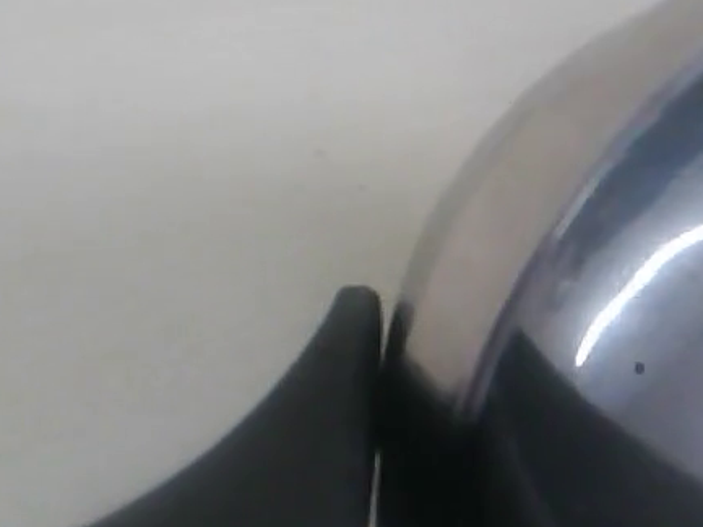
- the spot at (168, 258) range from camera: 7 inches
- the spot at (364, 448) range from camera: 3 inches
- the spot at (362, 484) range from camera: 3 inches
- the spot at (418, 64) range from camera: 7 inches
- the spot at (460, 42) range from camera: 7 inches
